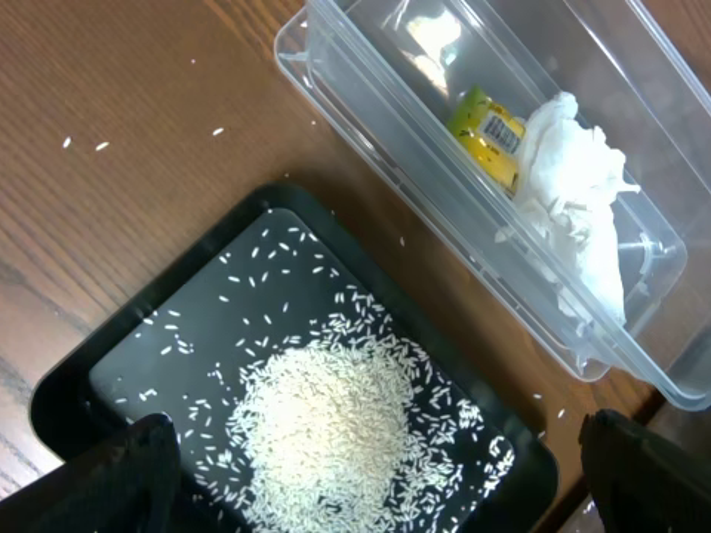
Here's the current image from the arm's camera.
Q: which is deeper the point at (243, 268) or the point at (630, 356)
Tell me briefly.
A: The more distant is the point at (243, 268).
Q: which is deeper the point at (356, 298) or the point at (51, 401)
Tell me briefly.
A: The more distant is the point at (356, 298).
Q: what depth is the point at (286, 168) at
Tell me briefly.
A: Its depth is about 31.1 centimeters.
